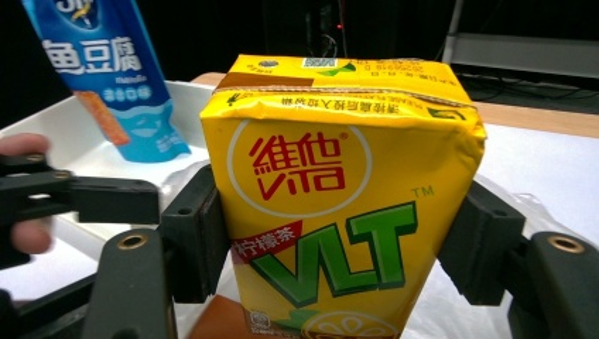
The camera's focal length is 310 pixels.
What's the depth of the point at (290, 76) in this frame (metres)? Roughly 0.074 m.
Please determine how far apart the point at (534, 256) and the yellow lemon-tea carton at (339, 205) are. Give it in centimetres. Roughly 4.1 cm.
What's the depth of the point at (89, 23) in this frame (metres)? Roughly 0.334 m.
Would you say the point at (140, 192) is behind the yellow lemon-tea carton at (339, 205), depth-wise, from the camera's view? Yes.
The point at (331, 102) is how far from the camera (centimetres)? Roughly 6.5 cm.
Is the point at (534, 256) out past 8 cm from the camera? No.
